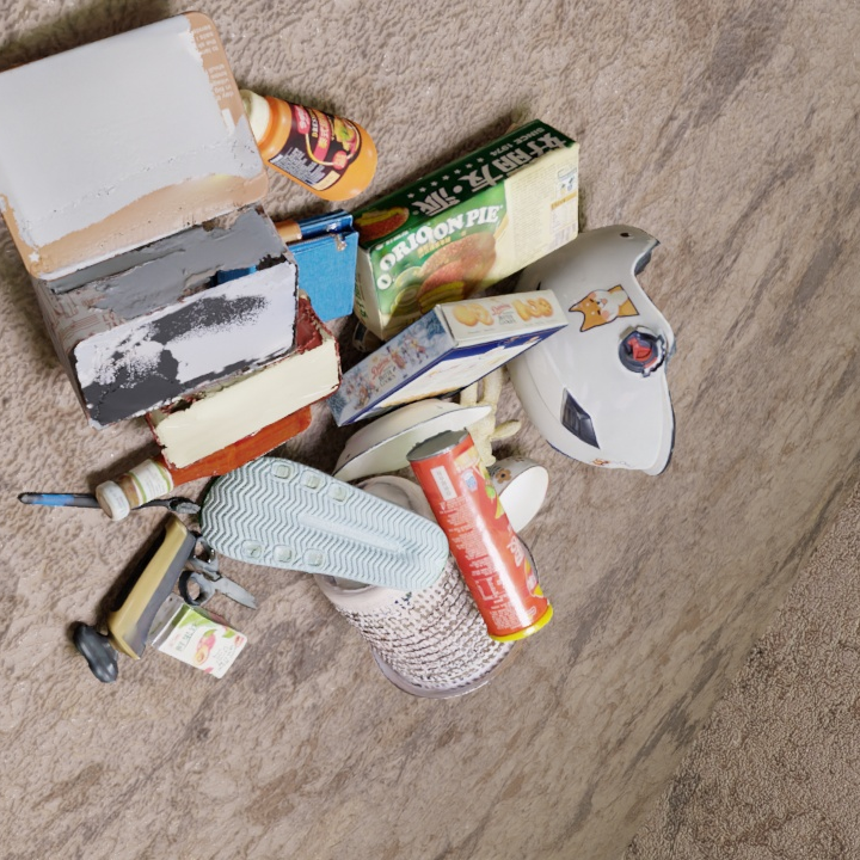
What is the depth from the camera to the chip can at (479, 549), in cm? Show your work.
Opposite edges: (434, 435), (529, 635)
Physical size across the view ≈ 22.3 cm
Size in pixels = √((529 − 434)² + (635 − 435)²) = 221 px
Focal length ≈ 1100 px
Distance = focal length × physical size ÷ size in pixels = 1100 × 22.3 ÷ 221 = 111.0 cm
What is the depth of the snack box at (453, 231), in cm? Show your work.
Opposite edges: (355, 282), (578, 169)
Physical size across the view ≈ 23.6 cm
Size in pixels = √((578 − 355)² + (282 − 169)²) = 250 px
Distance = focal length × physical size ÷ size in pixels = 1100 × 23.6 ÷ 250 = 103.8 cm
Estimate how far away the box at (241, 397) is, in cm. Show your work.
Opposite edges: (165, 461), (331, 331)
Physical size across the view ≈ 17.5 cm
Size in pixels = √((331 − 165)² + (461 − 331)²) = 211 px
Distance = focal length × physical size ÷ size in pixels = 1100 × 17.5 ÷ 211 = 91.2 cm
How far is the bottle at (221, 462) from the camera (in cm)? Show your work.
Opposite edges: (99, 504), (312, 410)
Physical size across the view ≈ 20.8 cm
Size in pixels = √((312 − 99)² + (504 − 410)²) = 233 px
Distance = focal length × physical size ÷ size in pixels = 1100 × 20.8 ÷ 233 = 98.2 cm
